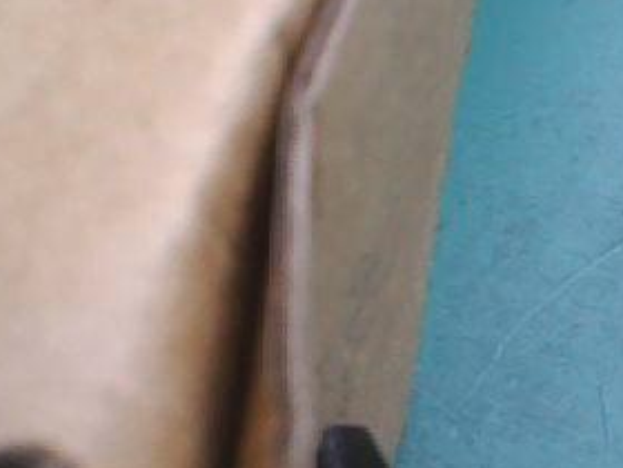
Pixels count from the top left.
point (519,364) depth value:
10 in.
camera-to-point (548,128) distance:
12 in.
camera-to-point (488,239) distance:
11 in.
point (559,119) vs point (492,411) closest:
Point (492,411).
